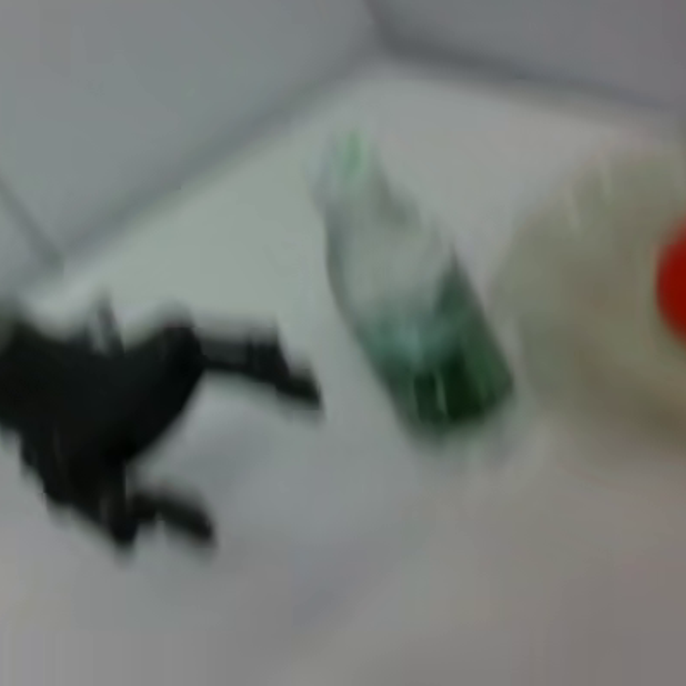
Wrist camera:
Operator: Not the length, the width: how wide is the bottle at pixel [405, 297]? Use meters. Return JSON.
Robot: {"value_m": 0.054}
Operator: In this picture, how far from the camera is the bottle at pixel [405, 297]? Use meters. Return JSON.
Robot: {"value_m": 0.440}
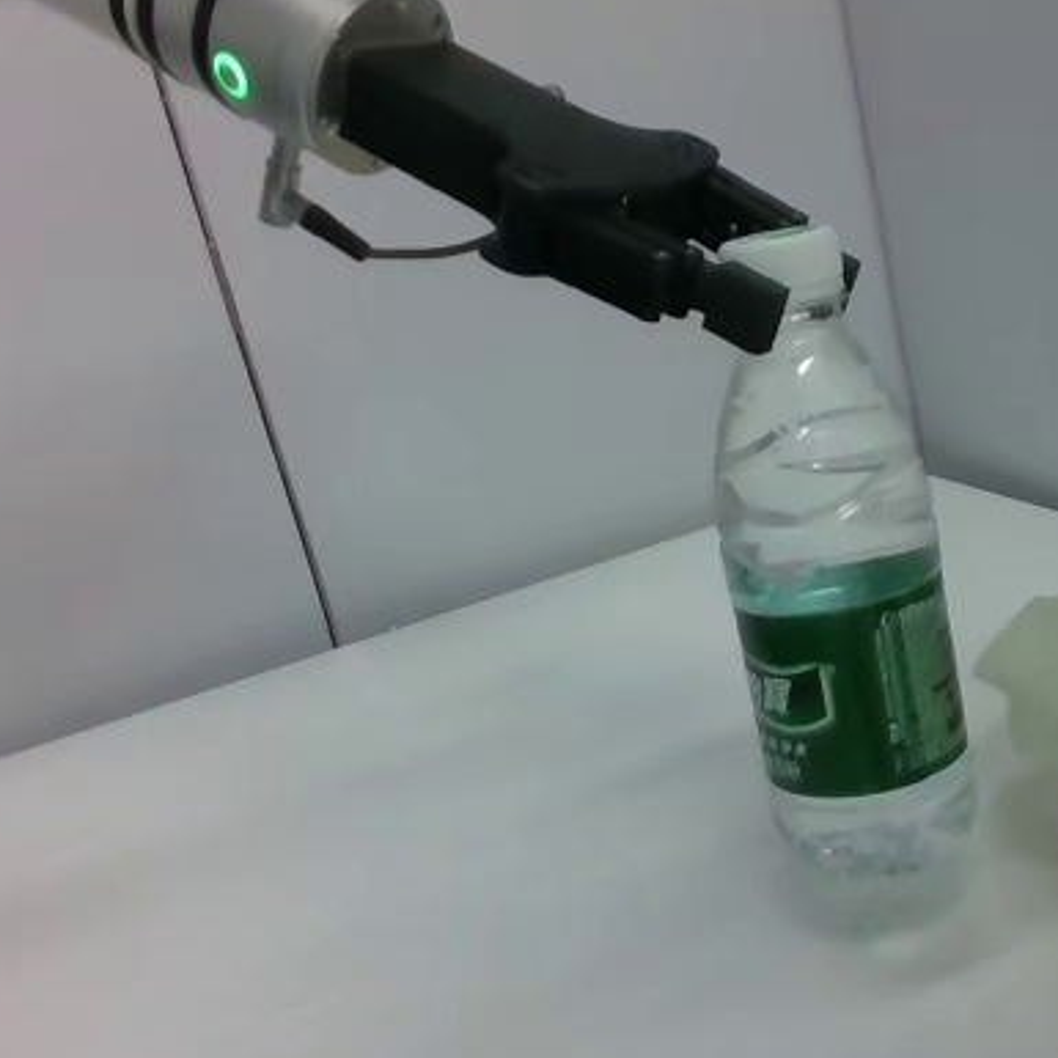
Operator: In this picture, how far from the camera is the bottle at pixel [823, 487]? Use meters. Return JSON.
Robot: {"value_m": 0.463}
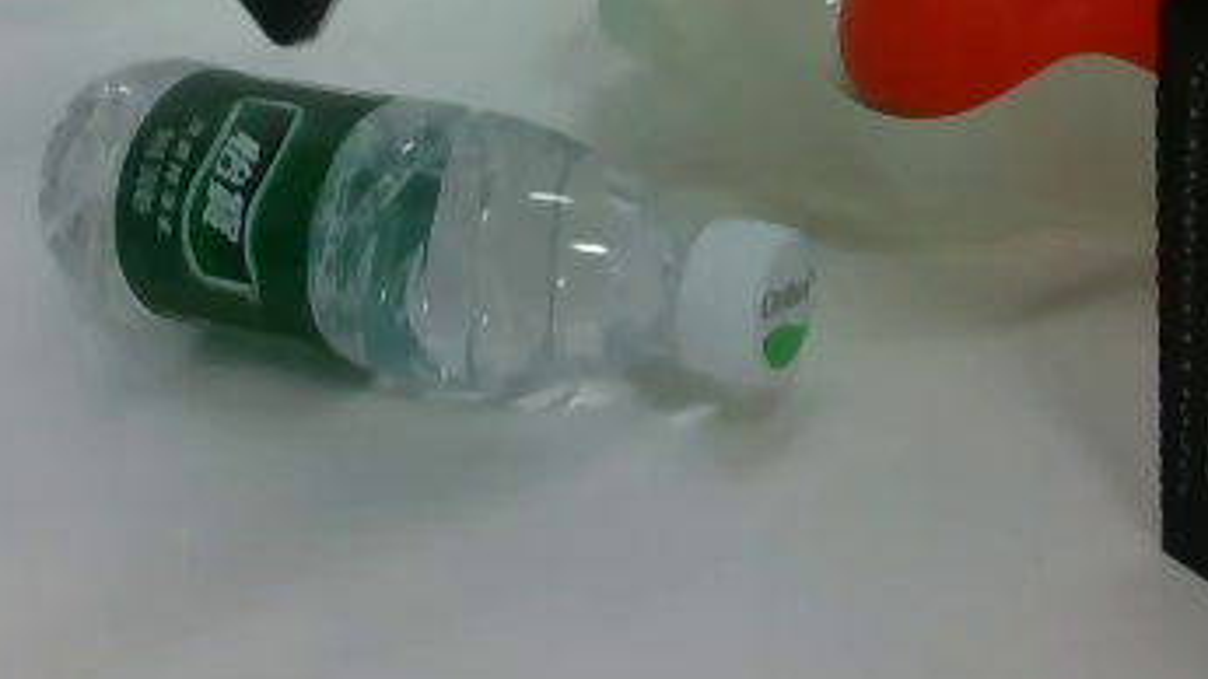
Operator: In this picture, how far from the camera is the bottle at pixel [453, 250]? Use meters. Return JSON.
Robot: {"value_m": 0.434}
